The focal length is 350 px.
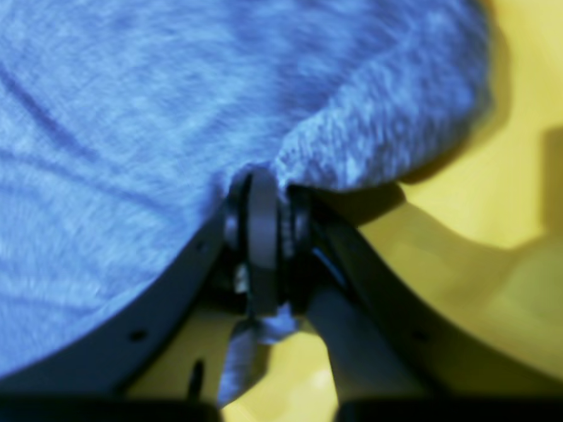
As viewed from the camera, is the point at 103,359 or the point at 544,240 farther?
the point at 544,240

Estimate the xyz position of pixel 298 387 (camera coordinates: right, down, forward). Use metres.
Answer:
(0.008, 0.084, 0.164)

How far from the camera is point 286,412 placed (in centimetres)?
16.9

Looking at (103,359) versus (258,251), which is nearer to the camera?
(103,359)

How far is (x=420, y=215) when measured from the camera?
0.410 ft

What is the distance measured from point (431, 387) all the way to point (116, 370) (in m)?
0.045

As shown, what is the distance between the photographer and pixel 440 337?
0.187 feet

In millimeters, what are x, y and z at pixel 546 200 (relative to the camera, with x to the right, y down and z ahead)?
(85, -3, 106)

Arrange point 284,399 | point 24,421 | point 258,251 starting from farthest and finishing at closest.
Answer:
point 284,399, point 258,251, point 24,421

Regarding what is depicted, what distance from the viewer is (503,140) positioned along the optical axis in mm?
109

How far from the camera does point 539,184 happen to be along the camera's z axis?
106mm

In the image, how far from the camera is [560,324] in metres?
0.108

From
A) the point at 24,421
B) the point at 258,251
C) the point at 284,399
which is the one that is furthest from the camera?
the point at 284,399

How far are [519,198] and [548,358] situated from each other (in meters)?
0.055

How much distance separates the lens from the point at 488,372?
0.163 feet

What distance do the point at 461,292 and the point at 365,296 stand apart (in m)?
0.075

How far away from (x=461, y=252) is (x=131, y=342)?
0.109 metres

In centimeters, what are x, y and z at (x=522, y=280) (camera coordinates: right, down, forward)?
(8.2, 2.3, 11.2)

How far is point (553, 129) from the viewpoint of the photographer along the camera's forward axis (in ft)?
0.333

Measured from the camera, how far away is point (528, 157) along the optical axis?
4.18 inches

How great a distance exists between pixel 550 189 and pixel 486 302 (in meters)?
0.043

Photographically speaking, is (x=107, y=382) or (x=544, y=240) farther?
(x=544, y=240)

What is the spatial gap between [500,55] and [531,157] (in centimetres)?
3.3
